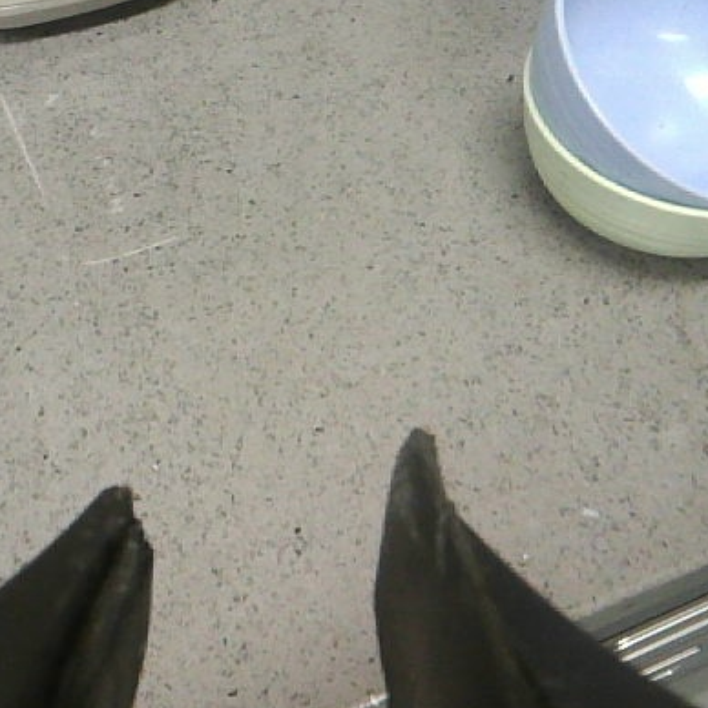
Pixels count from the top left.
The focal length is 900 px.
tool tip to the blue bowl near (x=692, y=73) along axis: 12 inches.
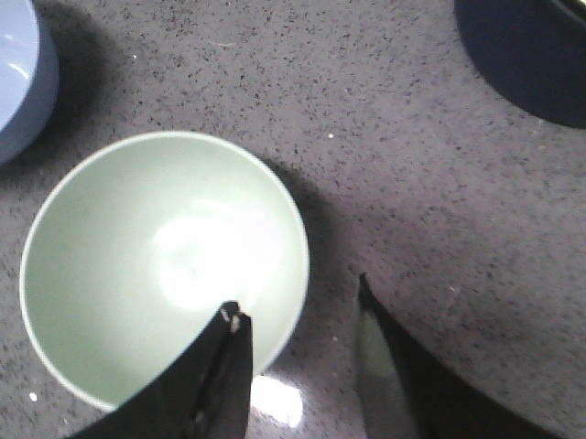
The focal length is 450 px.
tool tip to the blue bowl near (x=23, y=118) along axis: 5 inches.
